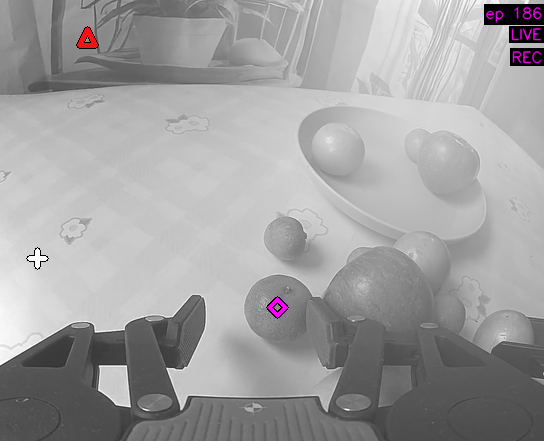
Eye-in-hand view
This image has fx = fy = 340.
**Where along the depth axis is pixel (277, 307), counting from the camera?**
16.5 cm

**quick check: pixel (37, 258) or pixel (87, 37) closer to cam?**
Pixel (37, 258)

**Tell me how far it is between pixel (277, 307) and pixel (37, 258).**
16.1 cm

